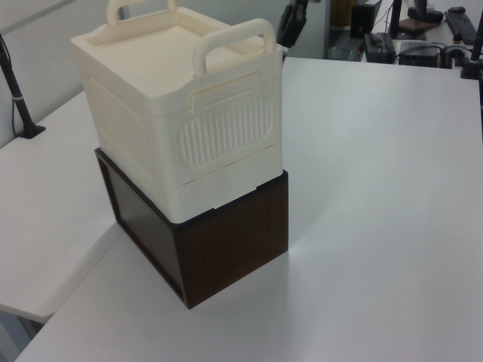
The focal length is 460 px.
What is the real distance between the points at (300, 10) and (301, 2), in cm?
1.3
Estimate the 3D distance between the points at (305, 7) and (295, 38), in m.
0.054
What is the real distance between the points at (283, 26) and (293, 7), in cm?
3.6
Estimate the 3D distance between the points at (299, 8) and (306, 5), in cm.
1.3
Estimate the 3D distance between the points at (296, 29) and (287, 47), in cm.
4.6
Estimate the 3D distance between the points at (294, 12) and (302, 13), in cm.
1.5
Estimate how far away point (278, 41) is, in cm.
85.0
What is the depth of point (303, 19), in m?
0.789
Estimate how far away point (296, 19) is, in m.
0.789
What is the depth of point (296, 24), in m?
0.796
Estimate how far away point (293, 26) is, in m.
0.801
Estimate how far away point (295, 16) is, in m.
0.787
